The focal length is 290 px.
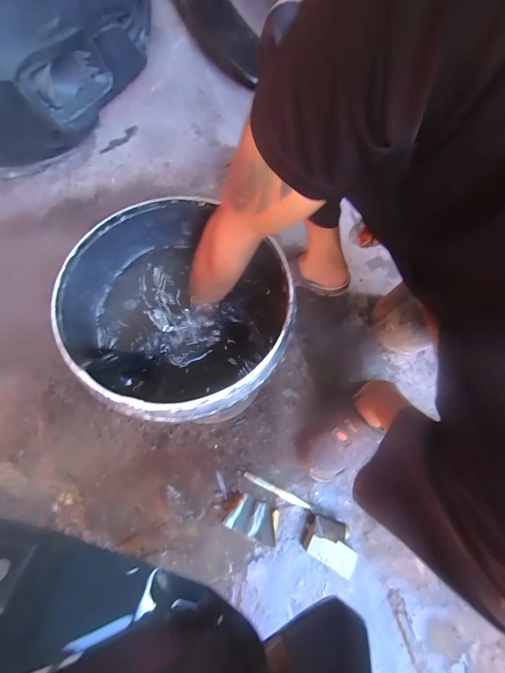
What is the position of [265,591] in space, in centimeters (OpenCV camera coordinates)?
(2.5, 47.9, 55.0)

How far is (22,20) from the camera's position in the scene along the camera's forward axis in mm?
623

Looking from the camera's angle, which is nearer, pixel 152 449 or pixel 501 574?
pixel 501 574

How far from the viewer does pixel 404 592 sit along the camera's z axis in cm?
57.0

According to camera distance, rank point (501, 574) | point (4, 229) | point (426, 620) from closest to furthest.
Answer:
point (501, 574) < point (426, 620) < point (4, 229)

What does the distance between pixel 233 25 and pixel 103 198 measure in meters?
0.751

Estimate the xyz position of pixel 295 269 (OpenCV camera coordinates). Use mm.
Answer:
(105, -165, 721)

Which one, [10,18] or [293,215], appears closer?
[293,215]

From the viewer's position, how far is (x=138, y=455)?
638mm

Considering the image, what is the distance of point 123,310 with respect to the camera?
46.2cm

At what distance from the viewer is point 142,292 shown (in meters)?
0.464

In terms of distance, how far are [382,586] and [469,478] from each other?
44.7 centimetres

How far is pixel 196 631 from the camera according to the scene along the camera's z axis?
256 mm

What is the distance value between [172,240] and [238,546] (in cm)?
59.2

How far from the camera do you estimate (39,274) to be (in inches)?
29.73

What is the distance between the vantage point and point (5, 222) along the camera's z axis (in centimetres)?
81.8

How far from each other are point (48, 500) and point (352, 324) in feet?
2.629

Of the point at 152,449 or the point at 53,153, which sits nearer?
the point at 152,449

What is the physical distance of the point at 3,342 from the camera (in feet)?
2.315

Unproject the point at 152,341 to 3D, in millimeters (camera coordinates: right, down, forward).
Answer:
(-150, 8, 439)

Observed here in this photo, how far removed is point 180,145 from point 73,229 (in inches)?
16.80

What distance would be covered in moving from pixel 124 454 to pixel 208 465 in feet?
0.601

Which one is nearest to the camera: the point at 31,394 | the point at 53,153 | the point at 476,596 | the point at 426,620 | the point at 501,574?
the point at 501,574
